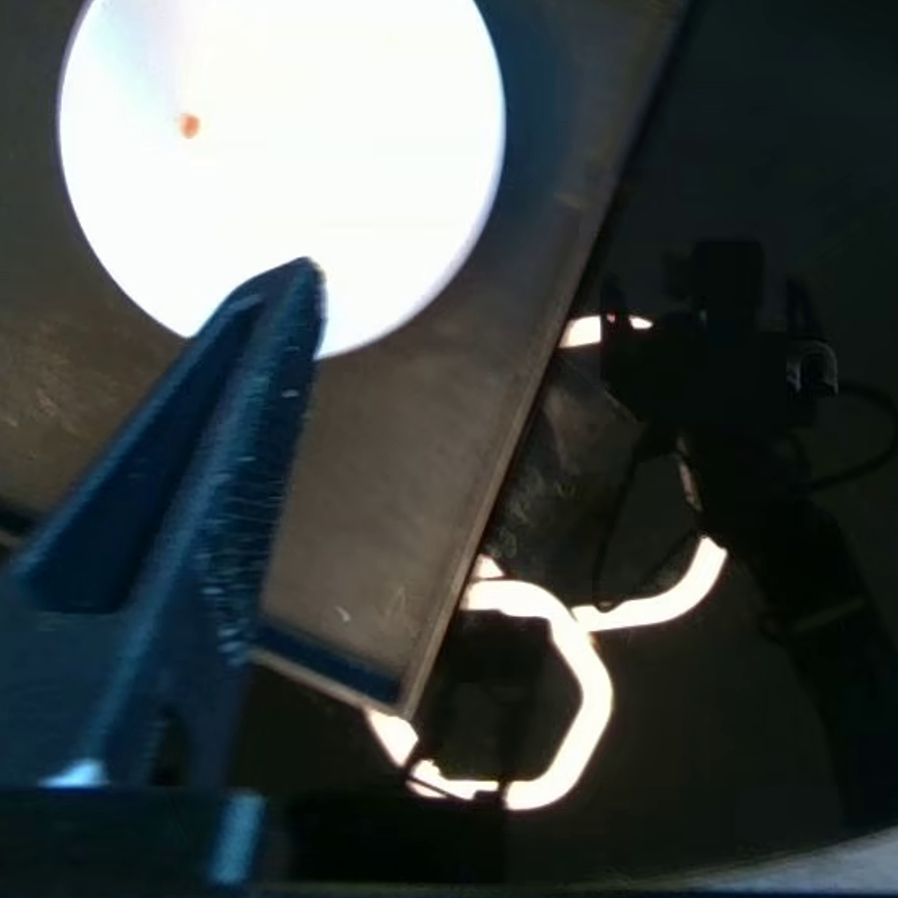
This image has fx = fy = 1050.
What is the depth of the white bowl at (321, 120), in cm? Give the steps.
Actual size ≈ 12.3 cm
Endpoints: (62, 84), (502, 146)
Size in the image = √((502 - 62)² + (146 - 84)²) = 444 px
Depth = focal length · actual size / size in the image = 1050 · 12.3 / 444 = 29.1 cm
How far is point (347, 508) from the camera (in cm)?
32.3
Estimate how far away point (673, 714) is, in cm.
31.4
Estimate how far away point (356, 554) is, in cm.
32.3
